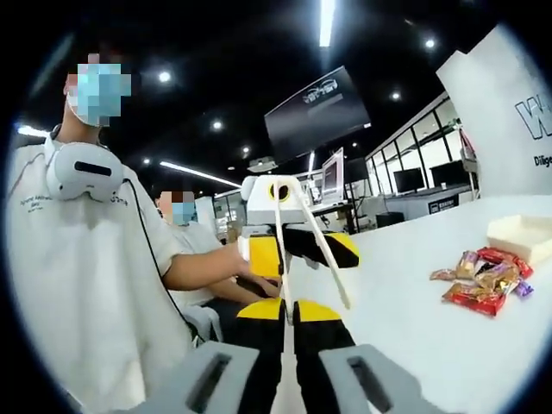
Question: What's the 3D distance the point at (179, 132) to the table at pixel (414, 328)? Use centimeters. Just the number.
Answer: 350.7

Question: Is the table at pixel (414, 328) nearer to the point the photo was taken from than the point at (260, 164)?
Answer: Yep.

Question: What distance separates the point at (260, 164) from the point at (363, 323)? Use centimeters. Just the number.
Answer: 483.0

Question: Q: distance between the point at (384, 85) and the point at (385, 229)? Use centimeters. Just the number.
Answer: 307.9

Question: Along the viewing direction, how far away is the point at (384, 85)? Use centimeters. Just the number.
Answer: 216.5

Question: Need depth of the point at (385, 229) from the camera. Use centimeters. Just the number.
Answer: 61.0

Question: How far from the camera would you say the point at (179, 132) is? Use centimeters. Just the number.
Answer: 251.7

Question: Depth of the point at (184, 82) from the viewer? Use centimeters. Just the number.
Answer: 153.6

